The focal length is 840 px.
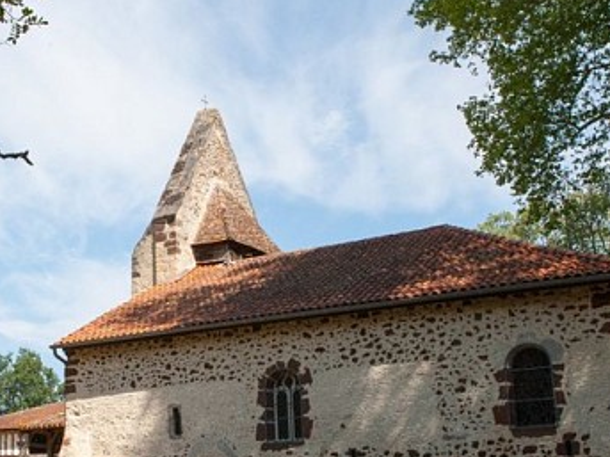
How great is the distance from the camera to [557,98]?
15864 mm

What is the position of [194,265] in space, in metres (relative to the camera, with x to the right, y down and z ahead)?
(-3.08, 1.04, 23.29)

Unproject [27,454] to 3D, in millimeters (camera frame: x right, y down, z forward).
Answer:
(-10841, 8874, 31543)

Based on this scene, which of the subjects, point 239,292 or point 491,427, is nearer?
point 491,427

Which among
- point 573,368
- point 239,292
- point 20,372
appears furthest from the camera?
point 20,372

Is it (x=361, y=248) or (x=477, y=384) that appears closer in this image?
(x=477, y=384)

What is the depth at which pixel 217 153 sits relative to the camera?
982 inches

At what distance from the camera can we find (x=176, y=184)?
23561mm

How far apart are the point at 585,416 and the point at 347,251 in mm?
6556

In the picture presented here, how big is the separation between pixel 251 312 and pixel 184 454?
3228 millimetres

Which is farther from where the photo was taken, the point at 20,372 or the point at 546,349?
the point at 20,372

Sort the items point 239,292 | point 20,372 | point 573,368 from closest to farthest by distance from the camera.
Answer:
point 573,368, point 239,292, point 20,372

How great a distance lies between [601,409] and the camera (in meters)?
13.8

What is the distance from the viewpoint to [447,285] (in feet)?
48.9

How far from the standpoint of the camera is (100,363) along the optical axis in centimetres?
1779

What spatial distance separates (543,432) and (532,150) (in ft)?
16.6

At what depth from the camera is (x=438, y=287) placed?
14.9 meters

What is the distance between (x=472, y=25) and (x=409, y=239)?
187 inches

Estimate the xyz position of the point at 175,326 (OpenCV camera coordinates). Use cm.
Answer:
(-261, 197, 1671)

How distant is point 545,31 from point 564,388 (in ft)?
20.1

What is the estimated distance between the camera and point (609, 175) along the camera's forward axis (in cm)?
1745

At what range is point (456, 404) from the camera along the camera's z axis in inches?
579

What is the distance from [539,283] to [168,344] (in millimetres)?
7273
